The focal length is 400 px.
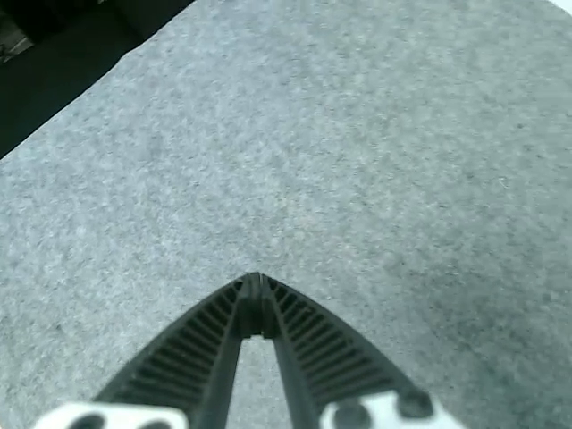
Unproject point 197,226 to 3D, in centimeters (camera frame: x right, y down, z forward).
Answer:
(-7.2, 1.0, 33.8)

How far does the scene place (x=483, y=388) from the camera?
0.293 metres

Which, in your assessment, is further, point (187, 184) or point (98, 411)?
point (187, 184)

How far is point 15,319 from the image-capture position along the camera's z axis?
0.325 metres

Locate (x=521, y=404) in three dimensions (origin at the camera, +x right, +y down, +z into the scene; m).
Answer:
(0.170, 0.135, 0.288)

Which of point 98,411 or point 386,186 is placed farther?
point 386,186

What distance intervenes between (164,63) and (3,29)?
3.178 ft

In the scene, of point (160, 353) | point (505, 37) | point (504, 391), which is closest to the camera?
point (160, 353)

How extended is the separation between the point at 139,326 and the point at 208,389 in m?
0.258

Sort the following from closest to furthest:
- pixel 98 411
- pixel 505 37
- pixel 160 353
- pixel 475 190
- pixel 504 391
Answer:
pixel 98 411, pixel 160 353, pixel 504 391, pixel 475 190, pixel 505 37

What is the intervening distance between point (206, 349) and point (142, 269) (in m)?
0.253

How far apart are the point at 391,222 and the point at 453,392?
0.132 m

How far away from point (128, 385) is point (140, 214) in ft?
0.916

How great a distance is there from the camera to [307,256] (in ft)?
1.070

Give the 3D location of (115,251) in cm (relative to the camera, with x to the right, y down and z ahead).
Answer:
(-14.0, 3.0, 33.7)

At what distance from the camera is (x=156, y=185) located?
35.1 cm

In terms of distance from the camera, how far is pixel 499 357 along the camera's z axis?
0.297 m

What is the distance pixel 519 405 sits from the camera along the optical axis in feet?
0.946

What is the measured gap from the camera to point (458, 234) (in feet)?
1.061

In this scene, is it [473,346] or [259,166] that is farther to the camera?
[259,166]

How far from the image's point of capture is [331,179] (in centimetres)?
34.3

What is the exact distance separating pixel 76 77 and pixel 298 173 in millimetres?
633

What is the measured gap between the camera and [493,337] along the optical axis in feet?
0.988
